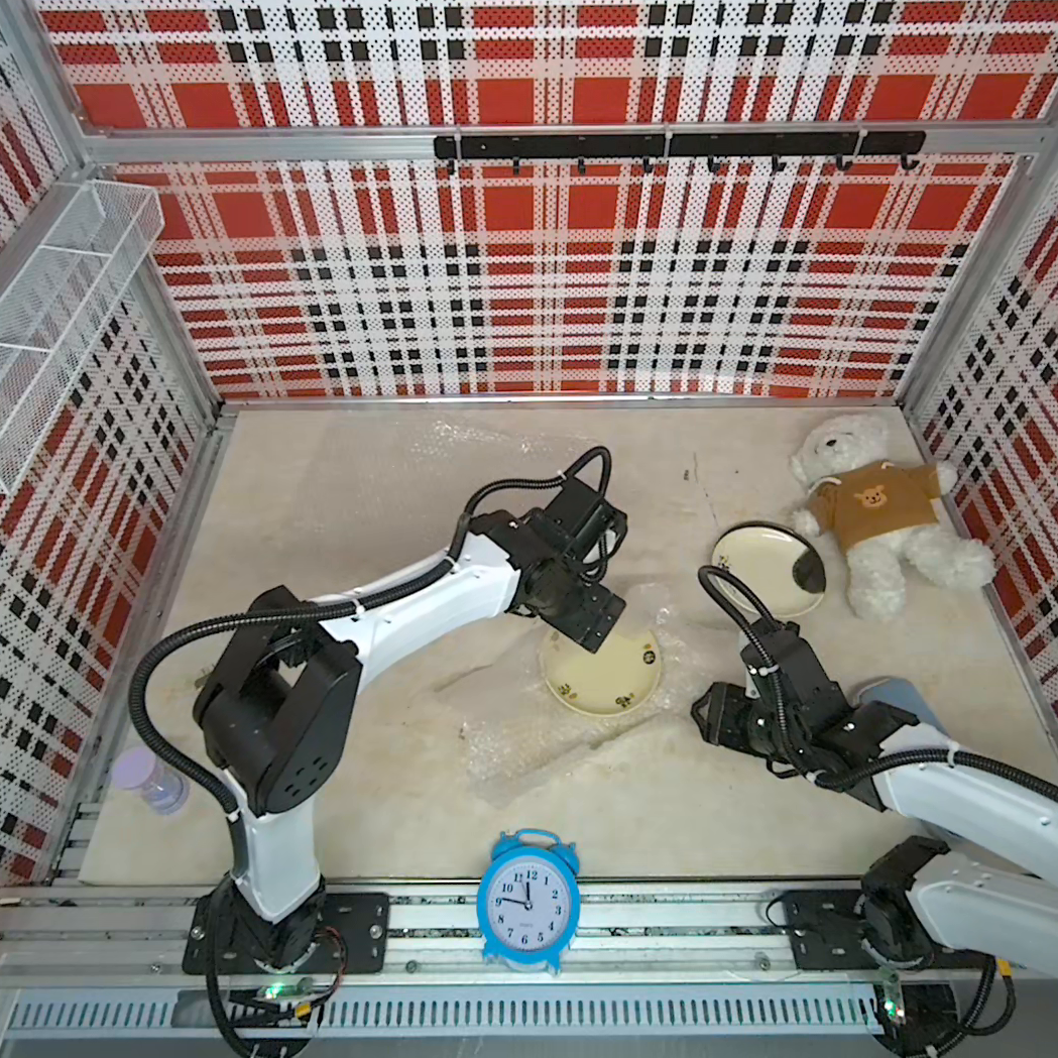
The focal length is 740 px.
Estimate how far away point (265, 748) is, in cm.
48.3
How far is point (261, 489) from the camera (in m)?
1.125
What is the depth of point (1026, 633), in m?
0.997
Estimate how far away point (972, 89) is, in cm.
88.4
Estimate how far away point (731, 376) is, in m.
1.269
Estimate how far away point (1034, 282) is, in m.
0.974
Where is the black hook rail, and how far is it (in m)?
(582, 146), 0.893 m
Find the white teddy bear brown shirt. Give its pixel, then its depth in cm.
(887, 515), 99.8 cm
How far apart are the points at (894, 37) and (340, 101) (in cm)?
64.5
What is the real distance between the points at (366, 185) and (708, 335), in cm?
57.7
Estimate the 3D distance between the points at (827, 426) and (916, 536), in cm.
20.7
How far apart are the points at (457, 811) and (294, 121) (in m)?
0.844
